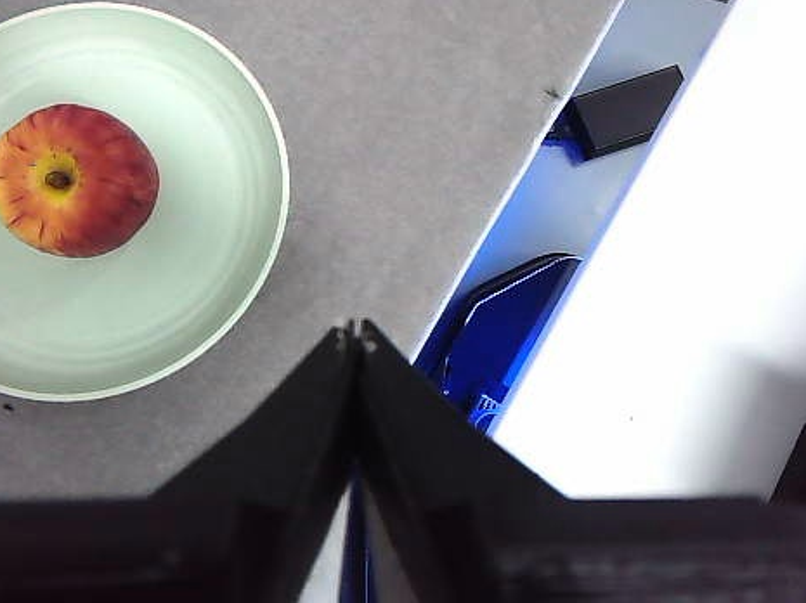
### After a vertical flip of this frame, where would the apple appear: left or right?
Left.

### Should the camera swing right or left to bring the apple toward the centre of the view?
Left.

### Relative to the green plate located at (42, 326), is steering to the right a move toward or away from it?
Away from.

### Claim one: the green plate located at (42, 326) is bigger than the apple. Claim two: the apple is bigger than the green plate located at (42, 326). Which claim is true, claim two or claim one?
Claim one.

